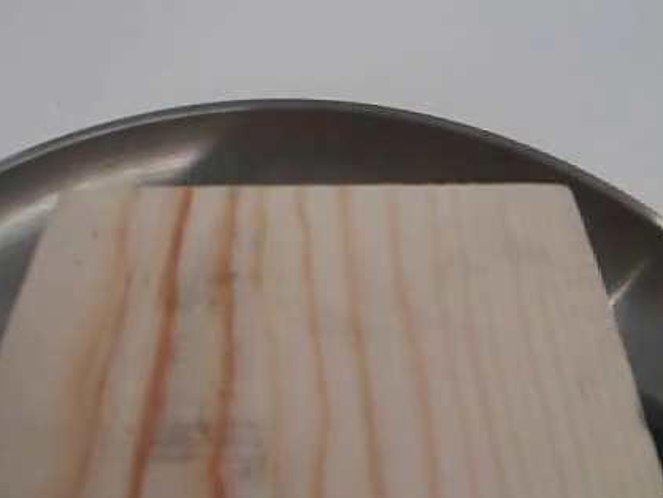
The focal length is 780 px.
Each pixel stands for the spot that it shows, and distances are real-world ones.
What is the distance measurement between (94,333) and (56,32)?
7.69 inches

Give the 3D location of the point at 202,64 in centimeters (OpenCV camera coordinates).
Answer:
(-4.1, -5.9, 24.8)

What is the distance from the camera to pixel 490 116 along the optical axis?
23.7cm

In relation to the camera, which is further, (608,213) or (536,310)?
(608,213)

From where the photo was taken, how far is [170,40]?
9.99 inches

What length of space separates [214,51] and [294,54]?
0.084 feet

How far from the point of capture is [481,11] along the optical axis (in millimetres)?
262

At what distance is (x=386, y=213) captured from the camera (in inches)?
4.01

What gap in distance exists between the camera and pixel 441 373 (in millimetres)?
84

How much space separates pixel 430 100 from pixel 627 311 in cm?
8.9

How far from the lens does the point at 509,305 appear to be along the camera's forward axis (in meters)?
0.091

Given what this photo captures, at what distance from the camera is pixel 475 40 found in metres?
0.255

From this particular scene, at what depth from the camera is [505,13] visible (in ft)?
0.859

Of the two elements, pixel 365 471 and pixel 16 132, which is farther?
pixel 16 132

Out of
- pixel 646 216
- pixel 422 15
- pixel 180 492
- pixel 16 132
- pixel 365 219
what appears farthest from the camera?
pixel 422 15

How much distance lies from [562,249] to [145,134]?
13.5 centimetres

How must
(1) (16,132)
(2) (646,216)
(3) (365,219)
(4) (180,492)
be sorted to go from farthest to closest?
(1) (16,132) > (2) (646,216) > (3) (365,219) > (4) (180,492)

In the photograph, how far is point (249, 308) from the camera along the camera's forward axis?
0.090 m

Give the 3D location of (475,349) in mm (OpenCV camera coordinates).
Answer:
(16, 11, 86)

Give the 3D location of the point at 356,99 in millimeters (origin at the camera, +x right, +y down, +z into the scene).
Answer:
(8, -46, 241)

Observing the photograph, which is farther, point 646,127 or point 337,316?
point 646,127

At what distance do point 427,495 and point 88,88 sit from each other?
0.664ft

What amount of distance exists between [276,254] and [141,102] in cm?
15.8
